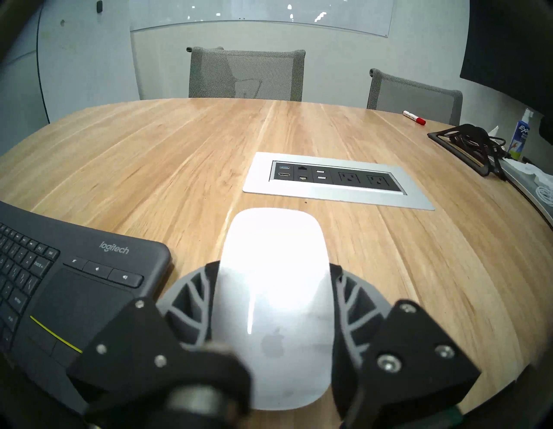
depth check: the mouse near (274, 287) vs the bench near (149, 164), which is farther bench
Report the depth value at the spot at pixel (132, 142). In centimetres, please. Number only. 36.8
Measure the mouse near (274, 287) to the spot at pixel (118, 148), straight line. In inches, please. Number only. 15.9
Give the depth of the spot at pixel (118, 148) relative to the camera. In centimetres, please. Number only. 34.6
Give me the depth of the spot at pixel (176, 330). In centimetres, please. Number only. 7.4
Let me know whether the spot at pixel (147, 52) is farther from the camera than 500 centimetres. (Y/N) N
